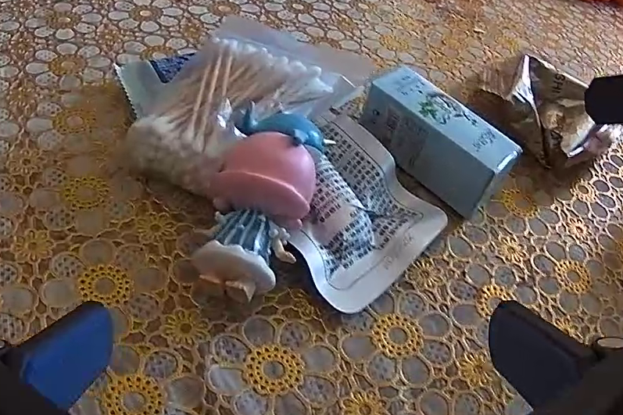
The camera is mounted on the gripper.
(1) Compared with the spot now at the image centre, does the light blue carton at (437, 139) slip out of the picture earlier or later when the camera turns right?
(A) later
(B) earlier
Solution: (A)
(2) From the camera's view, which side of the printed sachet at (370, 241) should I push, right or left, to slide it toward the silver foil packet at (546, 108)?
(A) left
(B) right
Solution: (A)
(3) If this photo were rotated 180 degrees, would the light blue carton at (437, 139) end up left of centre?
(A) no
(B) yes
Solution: (B)
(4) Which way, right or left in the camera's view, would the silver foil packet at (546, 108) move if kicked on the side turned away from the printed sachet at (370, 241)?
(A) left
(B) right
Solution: (A)
